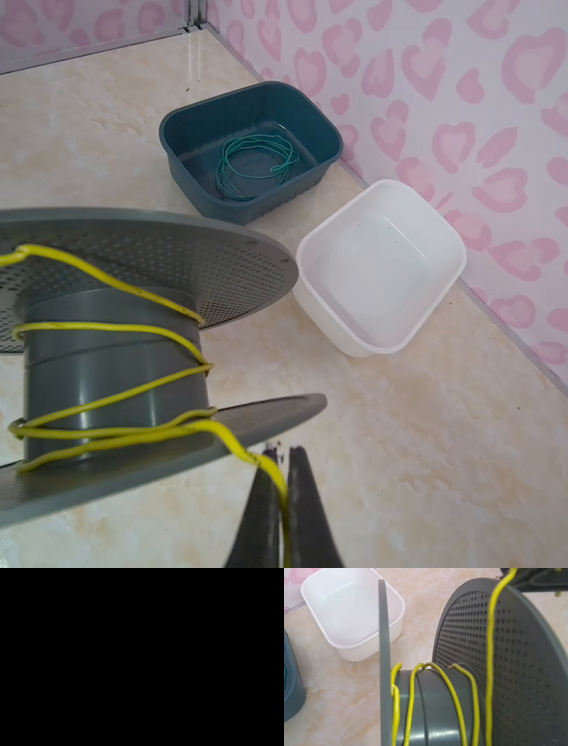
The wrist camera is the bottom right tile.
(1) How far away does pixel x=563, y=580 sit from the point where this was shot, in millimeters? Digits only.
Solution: 119
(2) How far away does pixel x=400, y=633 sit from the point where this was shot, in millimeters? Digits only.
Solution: 425
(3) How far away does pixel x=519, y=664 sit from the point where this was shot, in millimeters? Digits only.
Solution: 103
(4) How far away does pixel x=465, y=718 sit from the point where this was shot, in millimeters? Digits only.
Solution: 127
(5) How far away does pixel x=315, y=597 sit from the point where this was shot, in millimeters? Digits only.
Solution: 457
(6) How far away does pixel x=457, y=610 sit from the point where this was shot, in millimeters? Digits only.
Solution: 164
